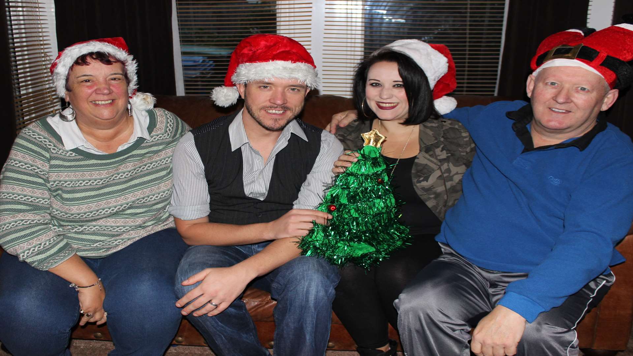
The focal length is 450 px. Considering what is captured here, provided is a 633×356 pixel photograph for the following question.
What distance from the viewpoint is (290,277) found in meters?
1.59

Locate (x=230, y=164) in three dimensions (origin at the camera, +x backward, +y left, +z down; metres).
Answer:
(-1.77, 0.34, -0.05)

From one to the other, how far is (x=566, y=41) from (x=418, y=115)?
23.1 inches

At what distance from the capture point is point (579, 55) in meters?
1.49

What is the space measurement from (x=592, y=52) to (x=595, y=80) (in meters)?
0.09

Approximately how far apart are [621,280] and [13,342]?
227 cm

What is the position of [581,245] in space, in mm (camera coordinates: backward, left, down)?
(-1366, -807, 206)

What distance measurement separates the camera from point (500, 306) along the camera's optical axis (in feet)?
4.44

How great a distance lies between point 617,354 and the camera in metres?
2.00

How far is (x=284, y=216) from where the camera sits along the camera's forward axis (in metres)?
1.65

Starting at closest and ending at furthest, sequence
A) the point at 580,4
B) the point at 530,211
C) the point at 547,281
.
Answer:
the point at 547,281
the point at 530,211
the point at 580,4

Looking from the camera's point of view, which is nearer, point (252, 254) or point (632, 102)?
point (252, 254)

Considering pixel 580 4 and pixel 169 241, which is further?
pixel 580 4

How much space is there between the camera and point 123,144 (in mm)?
1762

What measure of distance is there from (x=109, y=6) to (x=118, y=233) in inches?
85.5

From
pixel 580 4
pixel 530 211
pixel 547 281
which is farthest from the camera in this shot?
pixel 580 4

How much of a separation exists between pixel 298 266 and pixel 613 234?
101 centimetres

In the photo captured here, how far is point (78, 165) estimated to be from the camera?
1692 millimetres

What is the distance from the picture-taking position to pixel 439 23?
355 centimetres

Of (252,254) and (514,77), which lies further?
(514,77)

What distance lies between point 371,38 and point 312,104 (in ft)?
4.49

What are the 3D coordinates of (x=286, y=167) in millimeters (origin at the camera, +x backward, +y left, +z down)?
(-1811, 123, -41)

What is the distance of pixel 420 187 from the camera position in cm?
183
